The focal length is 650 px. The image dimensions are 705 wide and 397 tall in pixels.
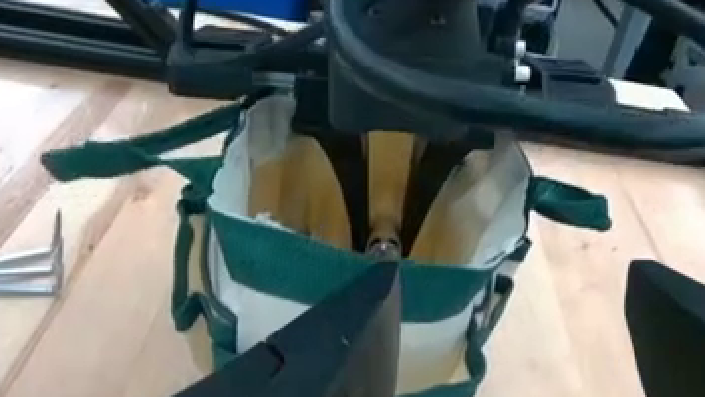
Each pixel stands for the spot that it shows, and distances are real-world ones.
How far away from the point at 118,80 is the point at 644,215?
0.448 metres

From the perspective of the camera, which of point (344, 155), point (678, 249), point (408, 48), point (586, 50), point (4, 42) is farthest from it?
point (586, 50)

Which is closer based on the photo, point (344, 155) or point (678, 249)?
point (344, 155)

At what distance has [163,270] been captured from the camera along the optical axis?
0.388m

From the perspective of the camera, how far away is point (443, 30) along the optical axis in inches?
8.08

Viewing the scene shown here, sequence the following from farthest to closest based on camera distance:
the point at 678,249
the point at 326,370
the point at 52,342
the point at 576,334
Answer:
the point at 678,249, the point at 576,334, the point at 52,342, the point at 326,370

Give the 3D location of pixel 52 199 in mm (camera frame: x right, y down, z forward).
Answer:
(-182, 0, 428)

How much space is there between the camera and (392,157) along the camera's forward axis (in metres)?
0.273

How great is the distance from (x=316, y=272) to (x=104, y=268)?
0.761ft

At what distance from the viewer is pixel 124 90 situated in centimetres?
54.9

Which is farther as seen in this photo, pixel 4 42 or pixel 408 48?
pixel 4 42

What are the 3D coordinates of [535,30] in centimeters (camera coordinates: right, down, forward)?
(64.6, -59.3, 218.2)

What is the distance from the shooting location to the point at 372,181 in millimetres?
278

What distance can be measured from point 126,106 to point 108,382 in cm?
26.6

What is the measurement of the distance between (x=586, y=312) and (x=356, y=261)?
0.263m

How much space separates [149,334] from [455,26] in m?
0.233

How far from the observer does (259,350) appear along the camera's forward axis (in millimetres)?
75

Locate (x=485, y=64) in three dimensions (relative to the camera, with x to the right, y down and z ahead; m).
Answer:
(0.042, -0.043, 0.199)

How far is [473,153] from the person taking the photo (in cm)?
26.1

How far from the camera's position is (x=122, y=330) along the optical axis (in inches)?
13.78

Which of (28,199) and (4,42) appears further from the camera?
(4,42)

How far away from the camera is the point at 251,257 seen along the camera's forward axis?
7.78 inches

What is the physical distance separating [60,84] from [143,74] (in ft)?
0.202
